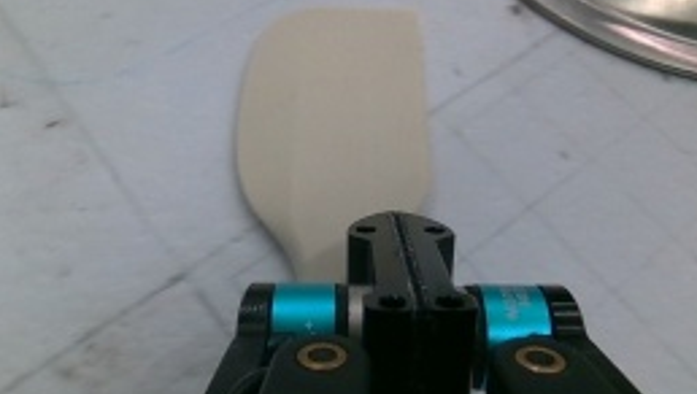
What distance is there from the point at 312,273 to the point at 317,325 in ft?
0.11

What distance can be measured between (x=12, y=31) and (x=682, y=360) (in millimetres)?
162

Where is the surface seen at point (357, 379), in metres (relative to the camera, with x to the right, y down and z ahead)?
(0.001, 0.020, 0.063)

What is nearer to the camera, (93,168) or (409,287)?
(409,287)

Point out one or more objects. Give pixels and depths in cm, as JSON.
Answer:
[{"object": "cream spatula", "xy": [339, 117], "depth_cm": 13.3}]

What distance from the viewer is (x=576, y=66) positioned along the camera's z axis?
14.5cm

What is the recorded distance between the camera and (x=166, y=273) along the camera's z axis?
11.2 cm

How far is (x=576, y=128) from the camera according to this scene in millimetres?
136

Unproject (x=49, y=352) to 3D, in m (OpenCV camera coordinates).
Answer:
(-0.054, 0.028, 0.104)

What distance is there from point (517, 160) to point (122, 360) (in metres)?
0.09

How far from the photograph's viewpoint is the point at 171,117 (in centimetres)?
13.0

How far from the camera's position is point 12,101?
0.427ft

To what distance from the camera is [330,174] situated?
0.12 m

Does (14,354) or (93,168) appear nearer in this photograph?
(14,354)

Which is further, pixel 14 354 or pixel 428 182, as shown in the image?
pixel 428 182

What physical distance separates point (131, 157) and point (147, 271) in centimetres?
2.7

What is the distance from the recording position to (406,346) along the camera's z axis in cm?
7.3

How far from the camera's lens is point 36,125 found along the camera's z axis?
0.418ft
